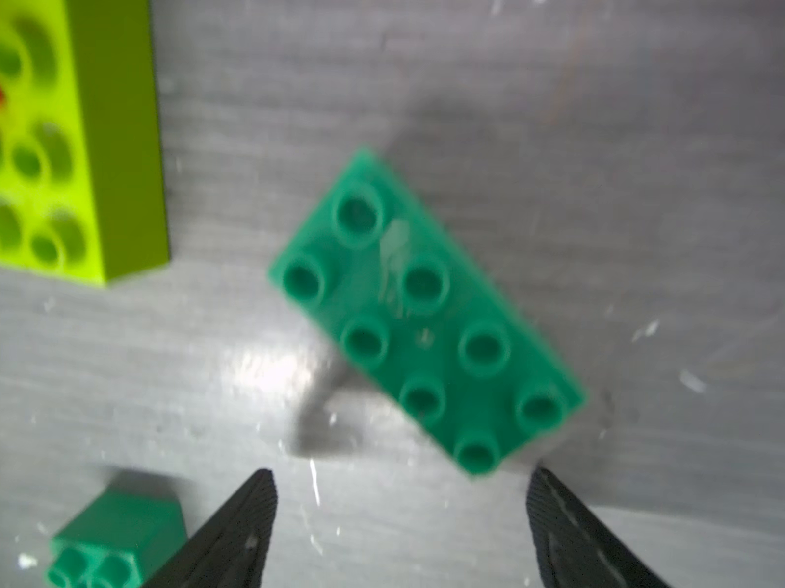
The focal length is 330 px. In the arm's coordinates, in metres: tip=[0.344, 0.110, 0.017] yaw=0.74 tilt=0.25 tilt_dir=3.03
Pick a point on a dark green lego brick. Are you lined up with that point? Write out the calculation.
Dark green lego brick: at (122, 537)
Spot straight below the gripper: (413, 466)
Error right in the picture ≈ -0.095 m
Error up in the picture ≈ -0.028 m
Picture right, in the arm's axes = (cos(yaw), sin(yaw)) = (cos(0.74), sin(0.74)) = (0.738, 0.674)
Picture up, in the arm's axes = (-sin(yaw), cos(yaw)) = (-0.674, 0.738)
Move = error right * picture right + error up * picture up = -0.095 * (0.738, 0.674) + (-0.028) * (-0.674, 0.738) = (-0.051, -0.085) m
New position = tip + move = (0.344, 0.110) + (-0.051, -0.085) = (0.293, 0.025) m
Distance to move = sqrt((-0.051)^2 + (-0.085)^2) = 0.099 m
Lined up (within 0.02 m)? 0.099 >= 0.02, so no
